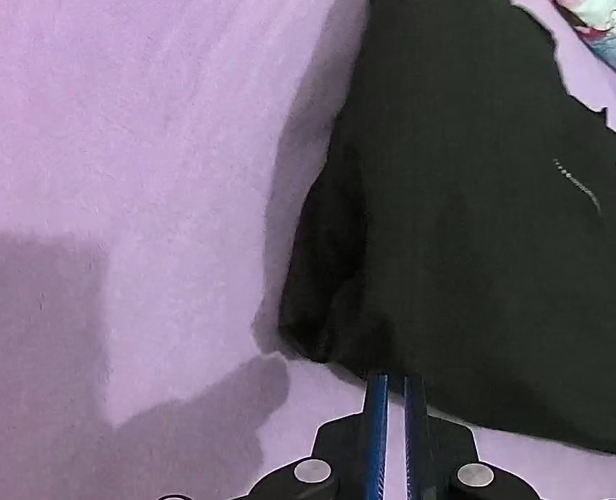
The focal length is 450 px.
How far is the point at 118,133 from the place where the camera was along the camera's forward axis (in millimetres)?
155

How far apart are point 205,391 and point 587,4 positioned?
92.0 cm

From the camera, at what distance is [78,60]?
0.149m

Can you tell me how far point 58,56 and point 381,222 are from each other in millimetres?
148

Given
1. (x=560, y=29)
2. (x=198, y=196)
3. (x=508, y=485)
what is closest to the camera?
(x=508, y=485)

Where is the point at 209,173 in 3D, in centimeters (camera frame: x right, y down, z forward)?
(-4.0, -3.0, 17.4)

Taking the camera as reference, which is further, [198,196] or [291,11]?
[291,11]

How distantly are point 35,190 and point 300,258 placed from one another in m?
0.106

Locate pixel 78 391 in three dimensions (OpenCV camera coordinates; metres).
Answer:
(-0.073, 0.041, 0.121)

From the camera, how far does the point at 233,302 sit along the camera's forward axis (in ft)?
0.540

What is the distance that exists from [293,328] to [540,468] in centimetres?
23.2

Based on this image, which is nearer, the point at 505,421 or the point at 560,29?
the point at 505,421

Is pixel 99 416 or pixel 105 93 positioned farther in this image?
pixel 105 93

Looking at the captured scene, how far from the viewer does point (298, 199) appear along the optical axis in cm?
19.9

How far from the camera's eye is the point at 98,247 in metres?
0.139

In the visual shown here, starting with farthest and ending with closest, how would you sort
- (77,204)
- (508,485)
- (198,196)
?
(198,196) > (77,204) > (508,485)

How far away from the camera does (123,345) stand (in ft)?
0.441

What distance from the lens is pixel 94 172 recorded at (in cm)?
14.5

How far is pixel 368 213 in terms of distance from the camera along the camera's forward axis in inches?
6.98

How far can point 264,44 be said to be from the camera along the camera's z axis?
0.209m

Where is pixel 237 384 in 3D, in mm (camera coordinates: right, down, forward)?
(-27, 48, 157)

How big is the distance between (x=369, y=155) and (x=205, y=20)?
0.104 metres

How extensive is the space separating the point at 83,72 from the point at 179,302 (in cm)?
9.7
